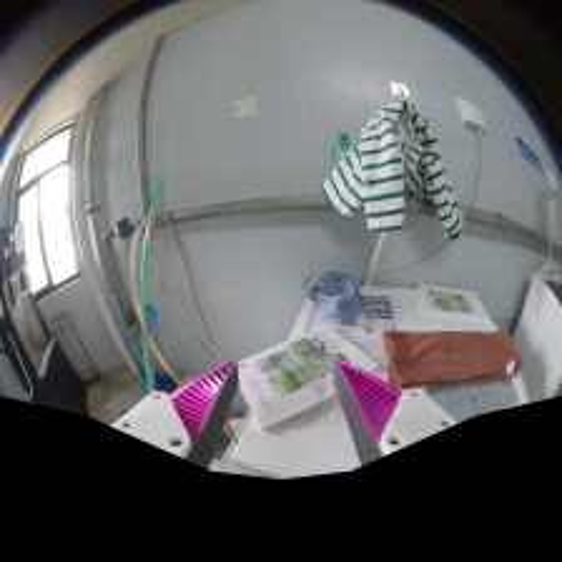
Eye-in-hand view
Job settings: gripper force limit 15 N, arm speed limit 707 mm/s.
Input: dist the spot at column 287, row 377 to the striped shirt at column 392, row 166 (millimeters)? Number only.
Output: 458
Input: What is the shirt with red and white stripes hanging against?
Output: The wall, but its stripes are green and white
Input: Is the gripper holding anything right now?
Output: No, its jaws are open and nothing is gripped between them.
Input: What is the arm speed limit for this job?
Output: 707 mm/s
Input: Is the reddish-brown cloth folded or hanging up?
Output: Folded, lying flat
